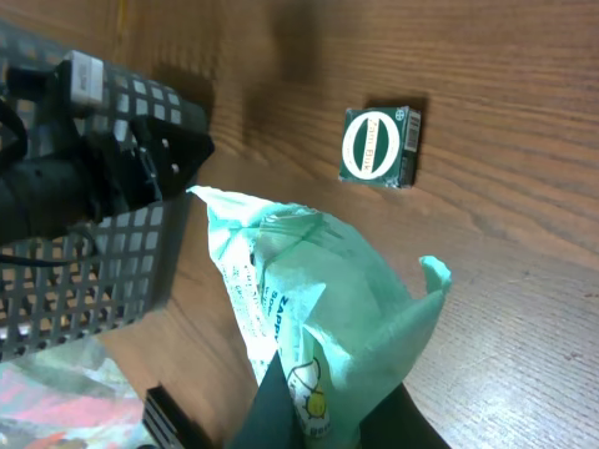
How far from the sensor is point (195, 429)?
57.0 cm

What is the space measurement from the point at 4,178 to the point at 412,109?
302 mm

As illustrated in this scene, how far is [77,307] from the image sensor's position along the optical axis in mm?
522

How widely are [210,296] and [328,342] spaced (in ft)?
1.636

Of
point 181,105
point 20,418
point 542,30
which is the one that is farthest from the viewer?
point 20,418

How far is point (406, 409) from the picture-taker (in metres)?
0.061

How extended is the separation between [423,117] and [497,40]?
0.075 m

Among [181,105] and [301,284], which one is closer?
[301,284]

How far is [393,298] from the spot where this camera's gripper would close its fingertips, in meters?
0.026

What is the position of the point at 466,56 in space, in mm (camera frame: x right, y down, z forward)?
(126, -127, 299)

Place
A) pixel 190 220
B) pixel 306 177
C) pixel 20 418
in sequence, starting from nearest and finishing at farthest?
pixel 306 177, pixel 190 220, pixel 20 418

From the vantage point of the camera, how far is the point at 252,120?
48.8cm

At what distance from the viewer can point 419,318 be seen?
7.7 cm

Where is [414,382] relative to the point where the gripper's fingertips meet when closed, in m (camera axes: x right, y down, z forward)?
(0.090, 0.095, 0.231)

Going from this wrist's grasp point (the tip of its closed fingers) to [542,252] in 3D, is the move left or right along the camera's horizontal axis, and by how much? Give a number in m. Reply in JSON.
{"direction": "right", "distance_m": 0.157}

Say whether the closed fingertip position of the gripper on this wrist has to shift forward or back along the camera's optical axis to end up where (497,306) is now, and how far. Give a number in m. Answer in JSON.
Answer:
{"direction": "forward", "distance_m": 0.185}

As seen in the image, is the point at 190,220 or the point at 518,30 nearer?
the point at 518,30

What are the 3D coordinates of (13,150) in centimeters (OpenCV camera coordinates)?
(-19.5, -5.1, 28.3)

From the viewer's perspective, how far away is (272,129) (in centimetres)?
46.0

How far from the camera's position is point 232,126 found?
0.518 m

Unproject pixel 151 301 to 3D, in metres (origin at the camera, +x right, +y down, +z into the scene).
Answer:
(-0.217, 0.113, 0.606)

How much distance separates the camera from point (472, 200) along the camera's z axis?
29.5cm

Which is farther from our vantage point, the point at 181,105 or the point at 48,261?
the point at 181,105

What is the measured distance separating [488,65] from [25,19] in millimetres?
777

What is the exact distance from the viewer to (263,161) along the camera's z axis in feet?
1.544

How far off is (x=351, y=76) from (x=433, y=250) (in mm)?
181

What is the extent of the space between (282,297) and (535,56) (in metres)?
0.277
